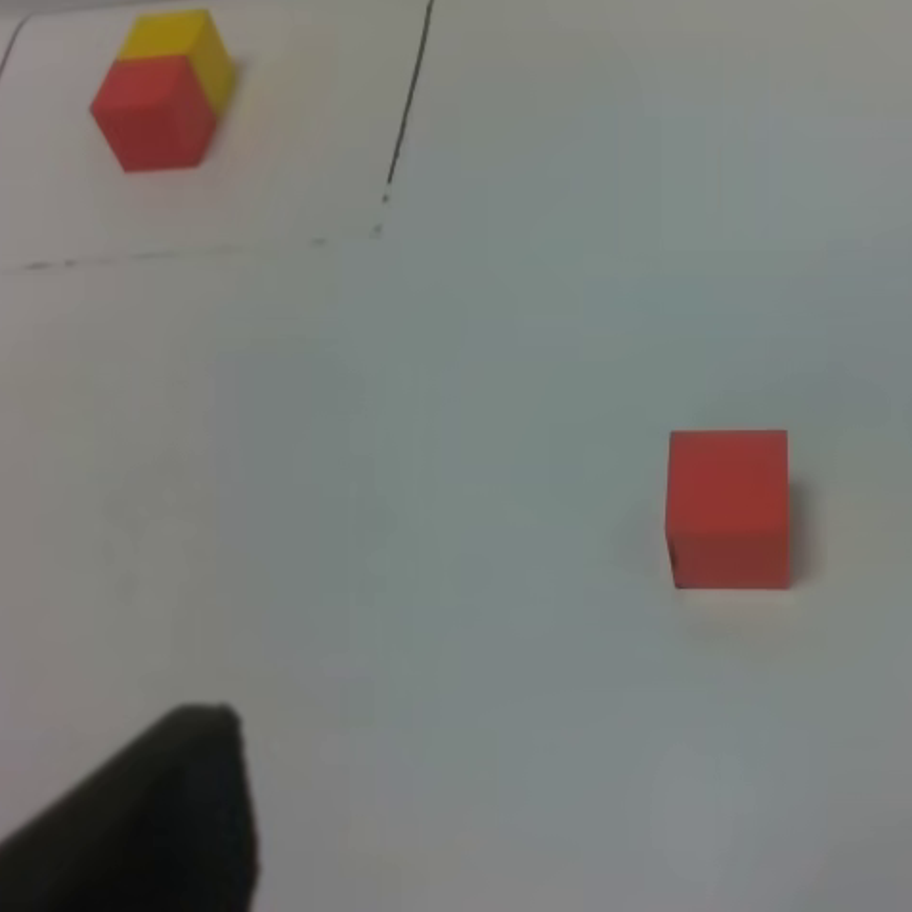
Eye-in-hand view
Test: the red block width greater than 80 mm?
Answer: No.
What's the camera depth reading for the template?
Answer: 567 mm.
